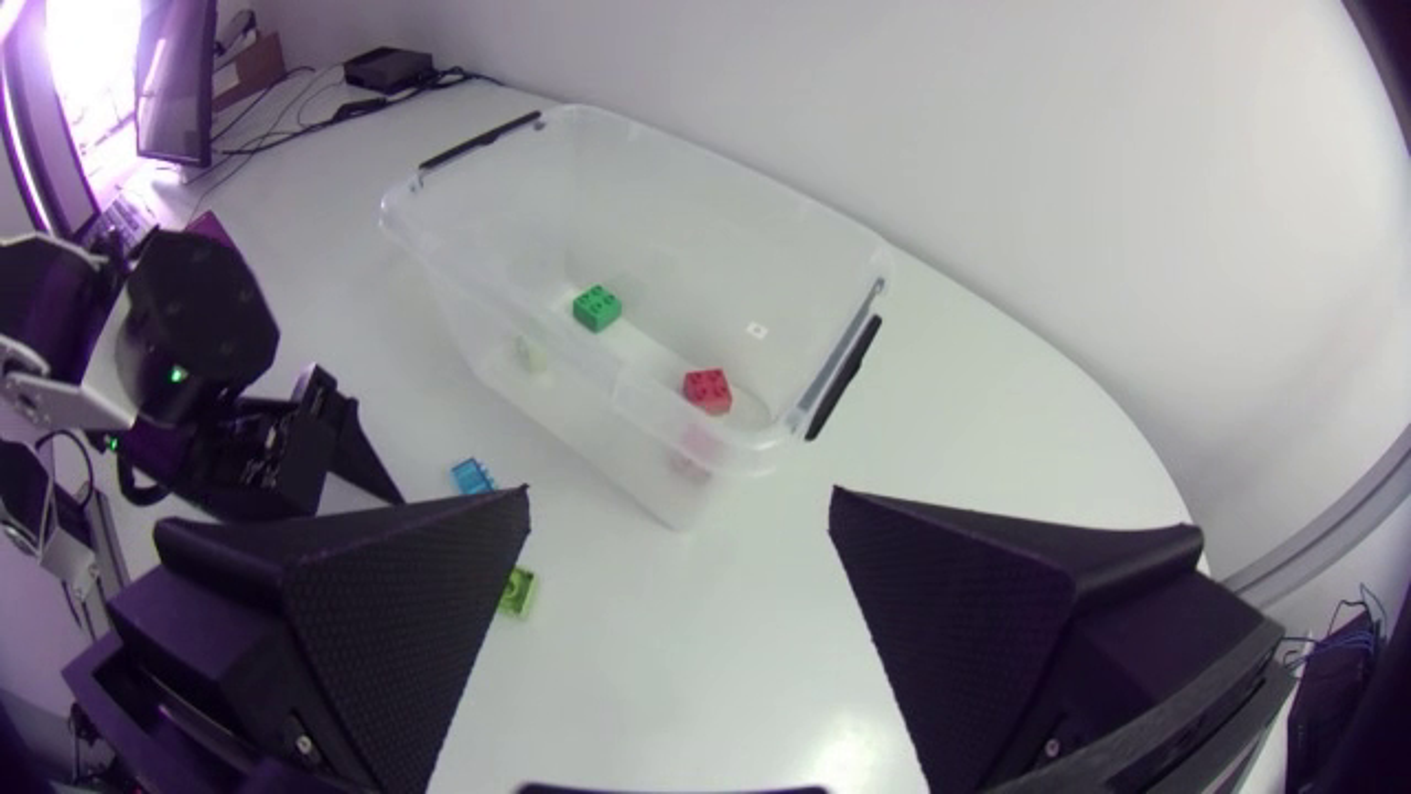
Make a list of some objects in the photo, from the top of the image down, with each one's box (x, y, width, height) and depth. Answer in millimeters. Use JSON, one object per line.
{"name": "clear plastic storage bin", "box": [381, 106, 512, 421], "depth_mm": 416}
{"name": "lime green toy brick", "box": [573, 285, 49, 48], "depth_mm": 433}
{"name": "red toy brick", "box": [683, 368, 49, 49], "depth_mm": 393}
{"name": "blue toy brick", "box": [452, 457, 44, 37], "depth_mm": 315}
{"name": "lime green toy brick", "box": [498, 567, 38, 53], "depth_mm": 282}

